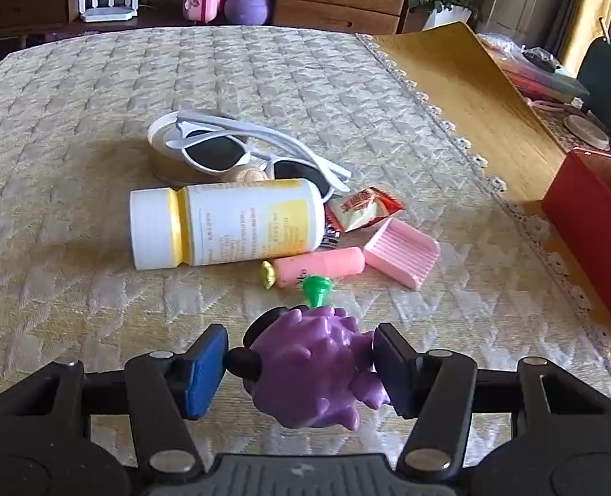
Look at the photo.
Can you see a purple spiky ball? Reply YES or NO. YES
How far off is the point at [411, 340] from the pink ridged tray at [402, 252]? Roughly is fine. About 3 inches
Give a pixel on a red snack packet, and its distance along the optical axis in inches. [364, 208], 11 inches
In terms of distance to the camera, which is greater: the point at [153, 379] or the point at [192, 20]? The point at [192, 20]
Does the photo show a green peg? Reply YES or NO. YES
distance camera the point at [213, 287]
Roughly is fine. About 10 inches
